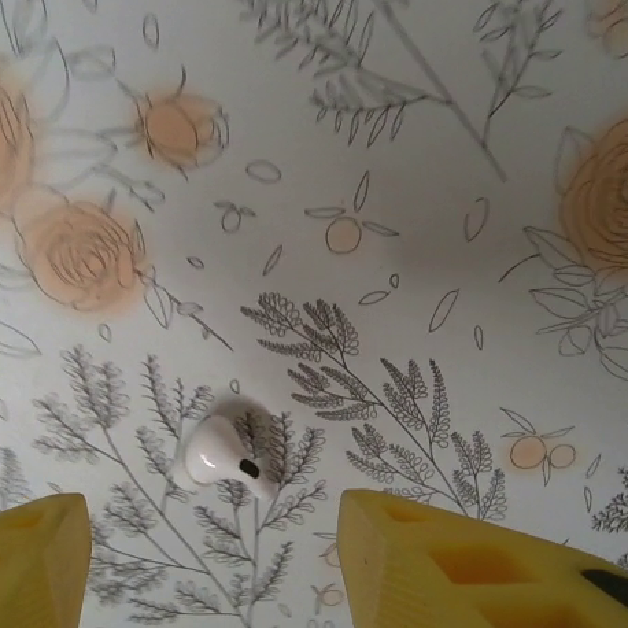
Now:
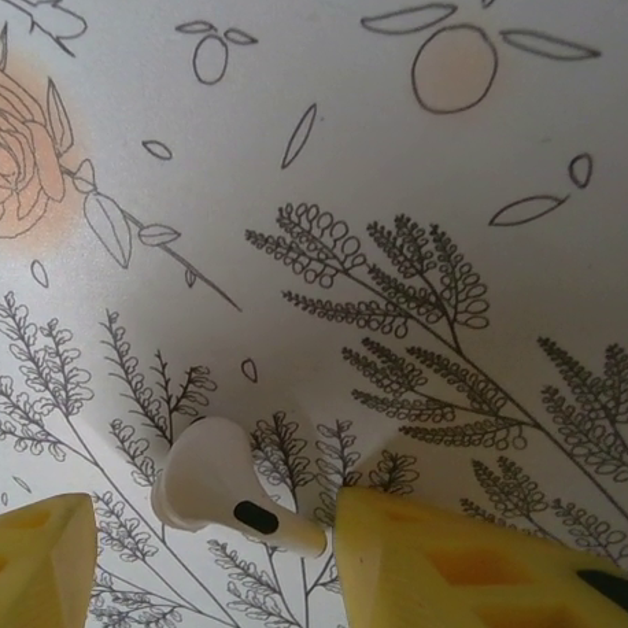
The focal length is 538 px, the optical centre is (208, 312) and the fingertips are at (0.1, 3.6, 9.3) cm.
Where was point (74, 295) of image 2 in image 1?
[127, 345]
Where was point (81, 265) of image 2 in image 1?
[136, 326]
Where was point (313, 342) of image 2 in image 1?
[272, 367]
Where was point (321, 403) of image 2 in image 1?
[274, 403]
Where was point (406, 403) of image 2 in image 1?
[319, 398]
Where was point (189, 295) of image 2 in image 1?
[203, 343]
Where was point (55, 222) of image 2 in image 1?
[123, 301]
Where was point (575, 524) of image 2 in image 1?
[400, 457]
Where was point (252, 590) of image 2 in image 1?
[221, 539]
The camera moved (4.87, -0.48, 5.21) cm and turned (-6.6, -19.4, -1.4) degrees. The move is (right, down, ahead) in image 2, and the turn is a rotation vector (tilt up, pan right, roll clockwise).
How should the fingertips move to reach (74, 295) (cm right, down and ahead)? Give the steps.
In image 1: (127, 345)
Lens distortion: small
With the camera's turn undone = (127, 345) rotated by (6.6, 19.4, 1.4) degrees = (311, 283)
Parallax in x = 311 - 74 = 237 px
Pixels from centre = 311 - 208 = 103 px
Depth = (focal length * move right - pixels from centre * move ahead) / parallax = (538 * 4.87 - 103 * 5.21) / 237 = (2620.06 - 536.63) / 237 = 2083.43 / 237 = 8.8 cm
Right of the camera = (x - centre x) * depth / focal length = (74 - 208) * 8.8 / 538 = -2.2 cm
Down from the camera = (y - centre y) * depth / focal length = (295 - 312) * 8.8 / 538 = -0.3 cm
Offset = (right, down, depth) - fingertips = (-2.2, -0.3, 8.8) - (0.1, 3.6, 9.3) = (-2.3, -3.9, -0.5) cm
Between the fingers? no
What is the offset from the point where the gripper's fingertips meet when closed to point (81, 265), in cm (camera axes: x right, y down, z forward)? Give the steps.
In image 1: (136, 326)
Lens distortion: small
With the camera's turn undone = (136, 326) rotated by (6.6, 19.4, 1.4) degrees = (321, 264)
Parallax in x = 321 - 81 = 240 px
Pixels from centre = 321 - 208 = 113 px
Depth = (focal length * move right - pixels from centre * move ahead) / parallax = (538 * 4.87 - 113 * 5.21) / 240 = (2620.06 - 588.73) / 240 = 2031.33 / 240 = 8.5 cm
Right of the camera = (x - centre x) * depth / focal length = (81 - 208) * 8.5 / 538 = -2.0 cm
Down from the camera = (y - centre y) * depth / focal length = (265 - 312) * 8.5 / 538 = -0.7 cm
Offset = (right, down, depth) - fingertips = (-2.0, -0.7, 8.5) - (0.1, 3.6, 9.3) = (-2.1, -4.3, -0.8) cm
Between the fingers? no
